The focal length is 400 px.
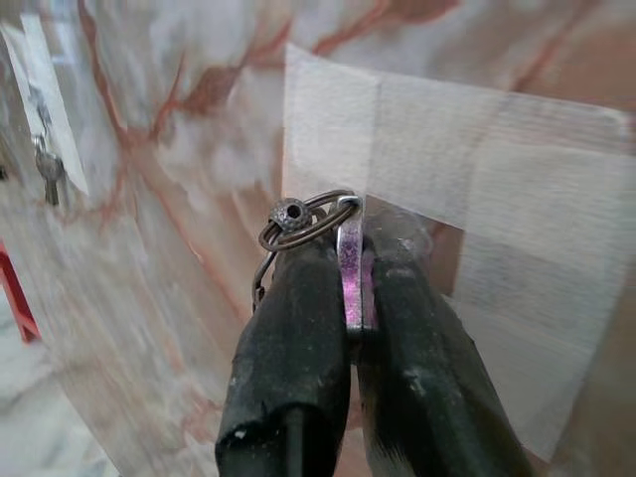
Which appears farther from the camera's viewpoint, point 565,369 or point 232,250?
point 232,250

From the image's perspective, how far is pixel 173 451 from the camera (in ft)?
1.278

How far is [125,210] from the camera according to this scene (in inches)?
9.92

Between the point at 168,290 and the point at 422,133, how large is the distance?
7.97 inches

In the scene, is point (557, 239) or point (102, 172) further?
point (102, 172)

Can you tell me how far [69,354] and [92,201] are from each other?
44.6 centimetres

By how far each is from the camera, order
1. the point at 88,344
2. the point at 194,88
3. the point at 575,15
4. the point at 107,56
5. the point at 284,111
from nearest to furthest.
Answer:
the point at 575,15 < the point at 284,111 < the point at 194,88 < the point at 107,56 < the point at 88,344

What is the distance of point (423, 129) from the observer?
0.328 feet

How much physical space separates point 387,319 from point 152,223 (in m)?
0.196

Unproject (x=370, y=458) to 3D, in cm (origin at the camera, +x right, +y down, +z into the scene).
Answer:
(1.0, 4.2, 7.4)

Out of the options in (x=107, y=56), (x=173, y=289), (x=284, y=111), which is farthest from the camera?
(x=173, y=289)

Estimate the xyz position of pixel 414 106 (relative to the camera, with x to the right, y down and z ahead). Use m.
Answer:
(0.025, -0.032, 0.100)

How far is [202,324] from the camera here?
23.5cm

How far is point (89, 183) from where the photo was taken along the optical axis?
278mm

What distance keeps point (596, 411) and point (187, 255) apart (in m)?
0.186

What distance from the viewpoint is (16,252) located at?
0.604 metres

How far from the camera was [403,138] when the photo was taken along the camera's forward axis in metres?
0.104

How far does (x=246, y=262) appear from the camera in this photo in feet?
0.586

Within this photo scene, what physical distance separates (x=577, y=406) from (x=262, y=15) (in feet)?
0.458

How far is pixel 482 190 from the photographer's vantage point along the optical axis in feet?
0.313

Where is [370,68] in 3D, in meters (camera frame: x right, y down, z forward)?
(0.014, -0.043, 0.104)

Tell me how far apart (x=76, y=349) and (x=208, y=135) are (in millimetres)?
530

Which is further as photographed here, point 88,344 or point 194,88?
point 88,344
